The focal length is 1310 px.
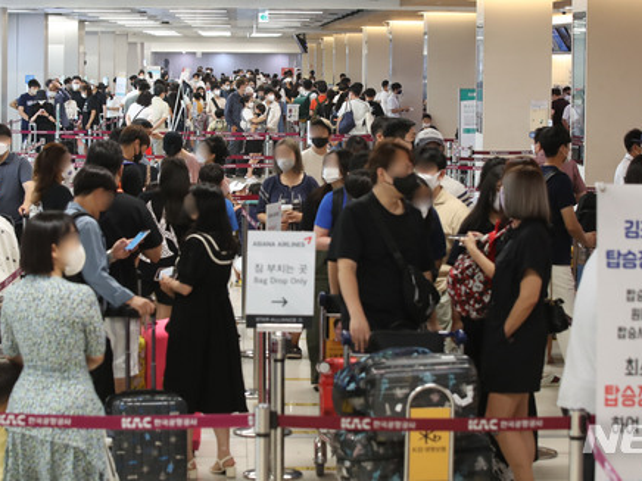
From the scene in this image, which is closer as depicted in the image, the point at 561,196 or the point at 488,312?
the point at 488,312

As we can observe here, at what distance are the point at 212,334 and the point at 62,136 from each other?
18.7m

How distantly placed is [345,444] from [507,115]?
14.4 metres

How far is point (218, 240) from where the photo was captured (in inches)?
277

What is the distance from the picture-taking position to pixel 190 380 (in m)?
7.15

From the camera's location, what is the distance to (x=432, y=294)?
21.8 ft

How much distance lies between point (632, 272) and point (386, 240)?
1.99 m

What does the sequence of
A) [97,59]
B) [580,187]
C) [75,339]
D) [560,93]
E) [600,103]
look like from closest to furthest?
[75,339] < [580,187] < [600,103] < [560,93] < [97,59]

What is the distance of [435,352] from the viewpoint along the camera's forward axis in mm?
6356

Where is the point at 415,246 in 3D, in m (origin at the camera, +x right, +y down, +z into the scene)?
(0.48, 0.03, 6.67)

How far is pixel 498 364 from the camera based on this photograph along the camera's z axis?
6390mm

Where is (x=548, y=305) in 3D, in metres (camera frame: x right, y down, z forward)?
(1.13, 0.32, 6.58)

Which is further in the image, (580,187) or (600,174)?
(600,174)

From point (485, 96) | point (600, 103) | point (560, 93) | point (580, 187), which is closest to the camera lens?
point (580, 187)

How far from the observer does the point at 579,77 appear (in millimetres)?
15722

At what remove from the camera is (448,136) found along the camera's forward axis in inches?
1163

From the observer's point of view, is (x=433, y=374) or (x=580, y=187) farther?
(x=580, y=187)

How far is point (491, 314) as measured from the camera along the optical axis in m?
6.43

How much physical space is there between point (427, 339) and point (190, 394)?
1.49 m

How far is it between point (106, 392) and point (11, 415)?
81.5 inches

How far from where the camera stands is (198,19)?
41.3m

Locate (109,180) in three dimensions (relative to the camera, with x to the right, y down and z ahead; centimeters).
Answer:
(-114, -33, 703)

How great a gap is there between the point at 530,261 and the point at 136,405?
2.01 metres
